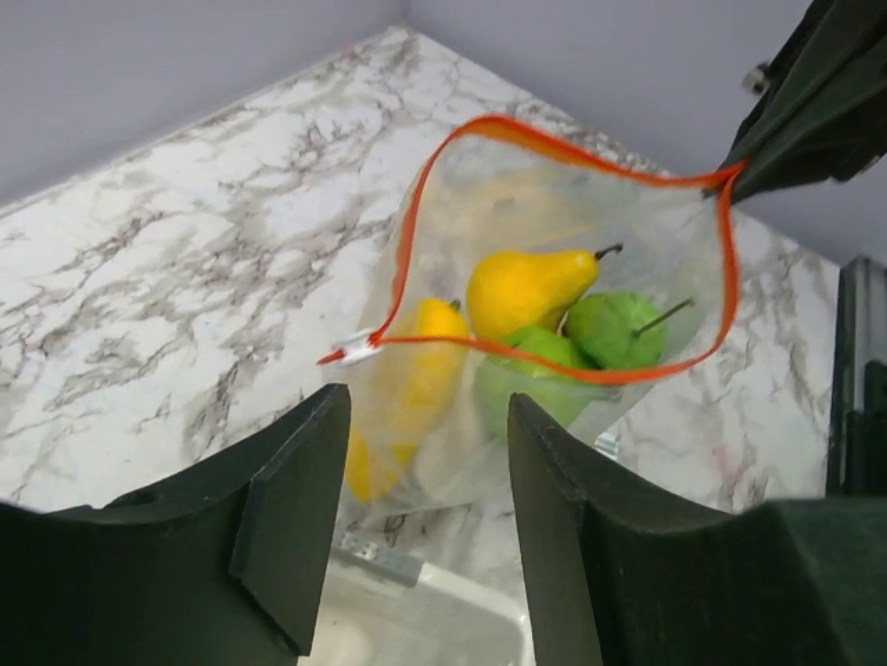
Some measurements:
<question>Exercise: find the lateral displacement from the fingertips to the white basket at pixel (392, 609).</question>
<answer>Laterally, the white basket at pixel (392, 609) lies away from the gripper tips by 3 centimetres to the left.</answer>
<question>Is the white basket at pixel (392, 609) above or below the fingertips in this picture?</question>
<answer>The white basket at pixel (392, 609) appears below the fingertips in the picture.</answer>
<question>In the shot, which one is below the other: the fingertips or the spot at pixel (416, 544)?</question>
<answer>The spot at pixel (416, 544) appears below the fingertips in the shot.</answer>
